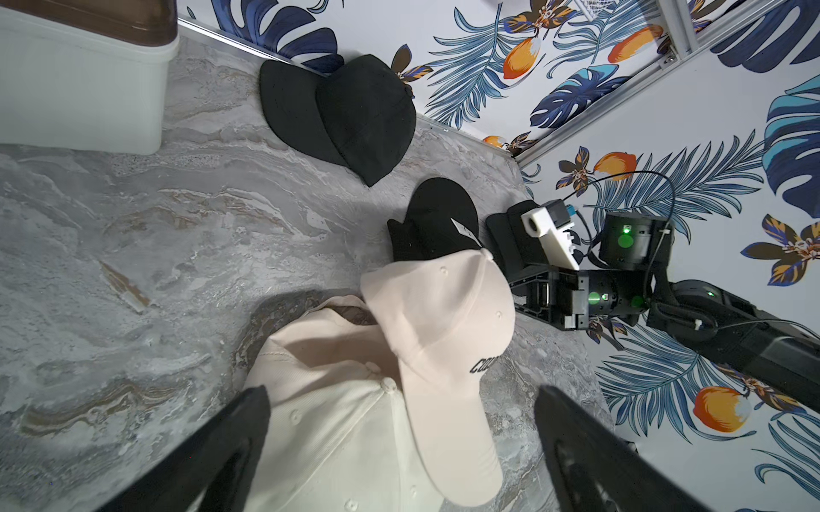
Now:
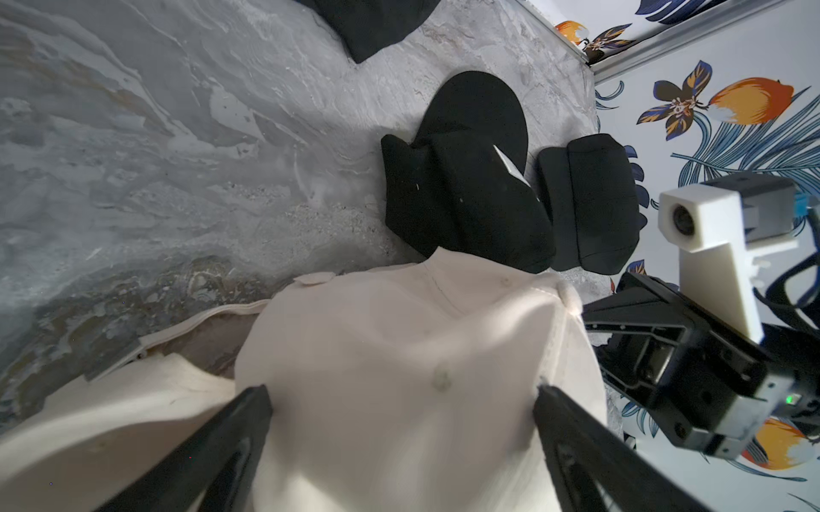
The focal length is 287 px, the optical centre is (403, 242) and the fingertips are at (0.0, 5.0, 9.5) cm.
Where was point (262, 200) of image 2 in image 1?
[332, 260]
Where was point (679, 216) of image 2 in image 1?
[531, 223]
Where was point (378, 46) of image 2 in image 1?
[379, 177]
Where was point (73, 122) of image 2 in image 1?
[258, 233]
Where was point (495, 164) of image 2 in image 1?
[450, 228]
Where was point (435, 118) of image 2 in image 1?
[414, 207]
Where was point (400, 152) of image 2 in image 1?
[397, 228]
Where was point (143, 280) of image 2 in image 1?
[287, 302]
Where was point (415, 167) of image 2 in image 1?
[406, 235]
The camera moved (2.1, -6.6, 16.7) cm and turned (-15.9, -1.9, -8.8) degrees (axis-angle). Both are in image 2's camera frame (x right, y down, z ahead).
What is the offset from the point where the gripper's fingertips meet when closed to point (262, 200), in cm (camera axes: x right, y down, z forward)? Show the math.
In image 1: (332, 260)
Lens distortion: small
Without the rotation = (332, 260) rotated by (15.9, 1.9, 8.8) degrees = (345, 169)
Parallax in x = 345 − 262 = 83 px
Pixels from centre = 345 − 403 = -58 px
Depth = (focal length × move right − pixels from centre × move ahead) ÷ parallax = (287 × 2.1 − (-58) × 16.7) ÷ 83 = (602.7 − (-968.6)) ÷ 83 = 1571.3 ÷ 83 = 18.9 cm
Right of the camera ≈ -9.3 cm
Down from the camera ≈ -2.6 cm
From the fingertips = (right, down, depth) − fingertips = (-9.3, -2.6, 18.9) − (0.0, 5.0, 9.5) = (-9.3, -7.6, 9.4) cm
Between the fingers? no
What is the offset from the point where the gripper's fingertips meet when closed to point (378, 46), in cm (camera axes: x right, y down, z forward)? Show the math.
In image 1: (379, 177)
Lens distortion: small, but non-square pixels can throw off triangulation
Estimated depth ≈ 23.1 cm
Right of the camera ≈ -2.0 cm
Down from the camera ≈ -14.8 cm
From the fingertips = (right, down, depth) − fingertips = (-2.0, -14.8, 23.1) − (0.0, 5.0, 9.5) = (-2.0, -19.8, 13.6) cm
Between the fingers? no
